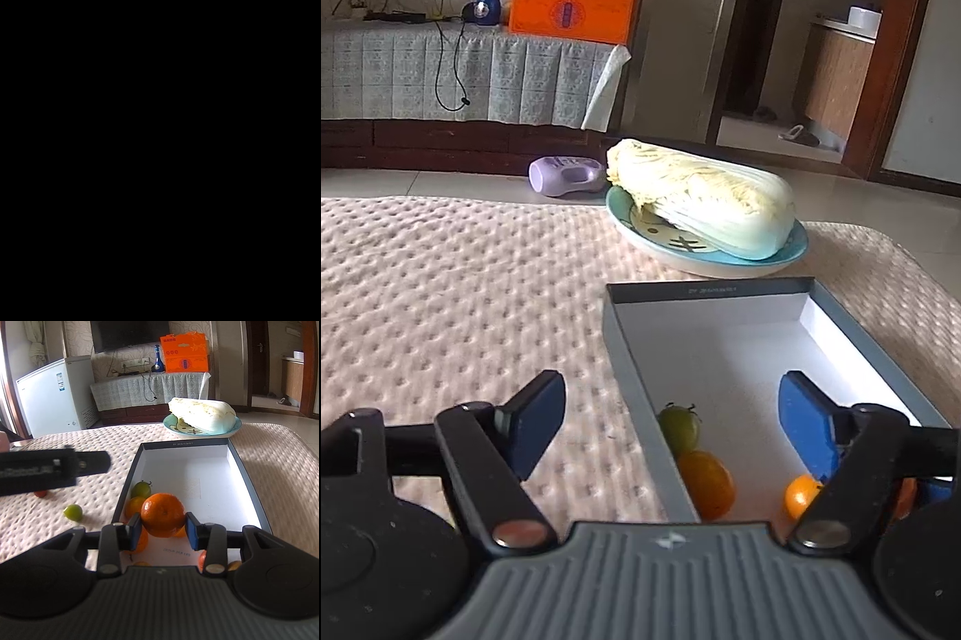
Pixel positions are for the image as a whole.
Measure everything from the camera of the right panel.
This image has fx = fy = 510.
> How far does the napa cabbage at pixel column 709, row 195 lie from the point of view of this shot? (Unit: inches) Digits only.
18.4
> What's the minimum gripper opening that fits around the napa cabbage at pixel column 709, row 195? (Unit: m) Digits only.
0.074
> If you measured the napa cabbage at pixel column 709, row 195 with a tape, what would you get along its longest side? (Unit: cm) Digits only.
19.9
